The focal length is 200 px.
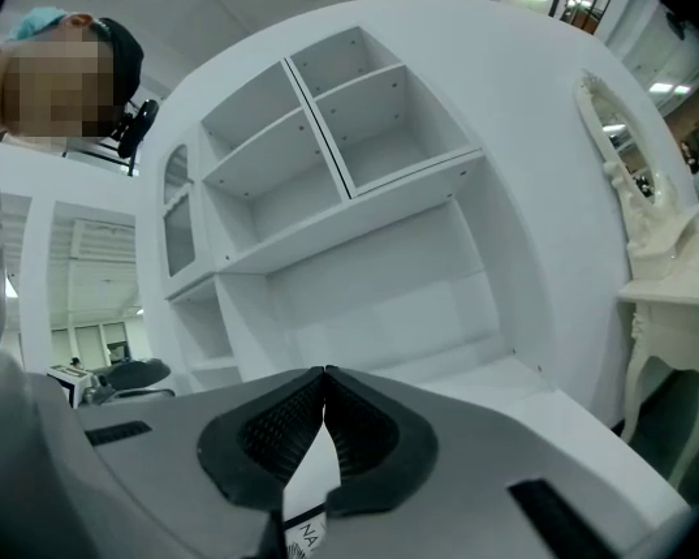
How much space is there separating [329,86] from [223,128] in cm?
46.9

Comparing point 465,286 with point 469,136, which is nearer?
point 469,136

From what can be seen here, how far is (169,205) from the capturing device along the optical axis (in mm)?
508

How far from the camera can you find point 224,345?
0.686 m

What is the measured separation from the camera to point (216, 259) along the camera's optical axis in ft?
1.563

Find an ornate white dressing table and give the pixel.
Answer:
[678, 288]

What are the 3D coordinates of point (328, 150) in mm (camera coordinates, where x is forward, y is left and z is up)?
(383, 41, 285)

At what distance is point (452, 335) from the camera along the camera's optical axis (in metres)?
0.570

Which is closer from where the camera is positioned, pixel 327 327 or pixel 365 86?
pixel 365 86

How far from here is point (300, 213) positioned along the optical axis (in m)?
0.666

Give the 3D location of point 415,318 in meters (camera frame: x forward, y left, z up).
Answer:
(0.598, -0.206, -0.121)

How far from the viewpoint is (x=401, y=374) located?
58.5 centimetres

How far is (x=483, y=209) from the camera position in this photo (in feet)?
1.359

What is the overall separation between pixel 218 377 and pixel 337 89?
3.248ft

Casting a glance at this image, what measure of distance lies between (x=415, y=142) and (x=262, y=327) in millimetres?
791

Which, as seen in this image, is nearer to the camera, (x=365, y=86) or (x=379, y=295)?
(x=365, y=86)

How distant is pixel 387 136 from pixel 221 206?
2.024 feet

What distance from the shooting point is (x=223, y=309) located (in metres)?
0.462
